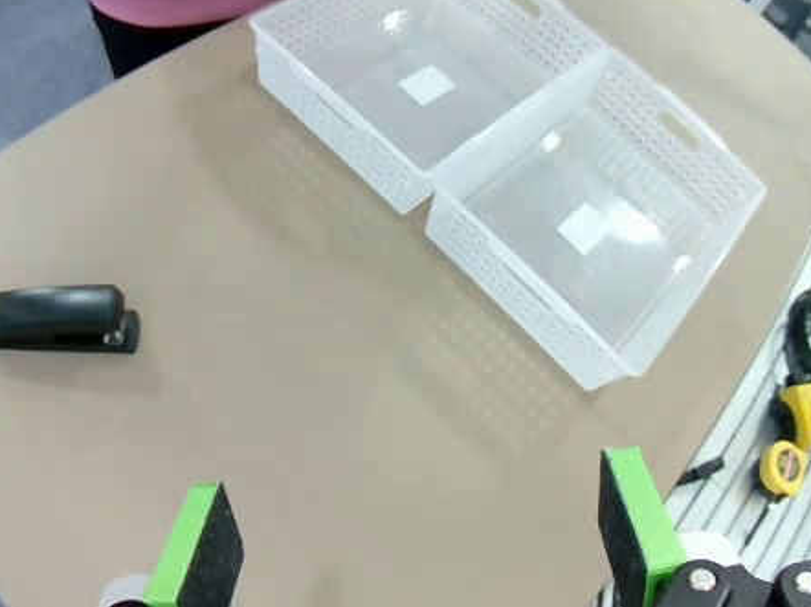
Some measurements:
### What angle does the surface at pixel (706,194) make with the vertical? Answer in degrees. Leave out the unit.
10

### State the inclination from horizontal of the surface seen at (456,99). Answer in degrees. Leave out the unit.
1

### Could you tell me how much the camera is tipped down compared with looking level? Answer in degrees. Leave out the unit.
61

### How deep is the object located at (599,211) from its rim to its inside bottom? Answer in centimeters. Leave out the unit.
7

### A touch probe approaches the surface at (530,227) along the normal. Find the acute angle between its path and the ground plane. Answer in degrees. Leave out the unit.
90

